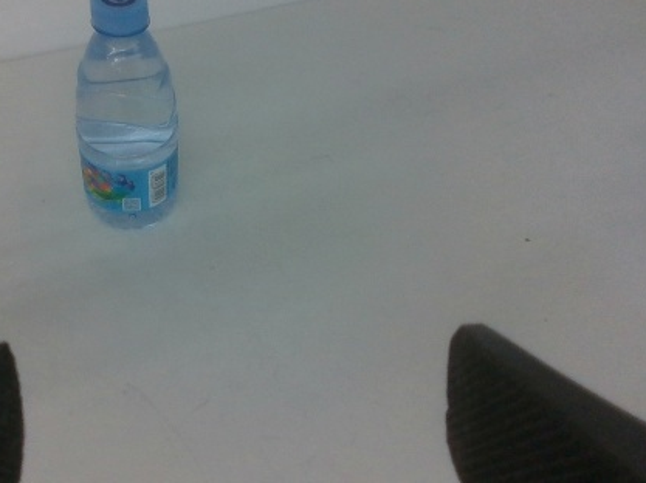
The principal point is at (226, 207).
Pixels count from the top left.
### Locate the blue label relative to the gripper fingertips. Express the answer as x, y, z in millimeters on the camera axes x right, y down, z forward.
(-66, -43, 334)

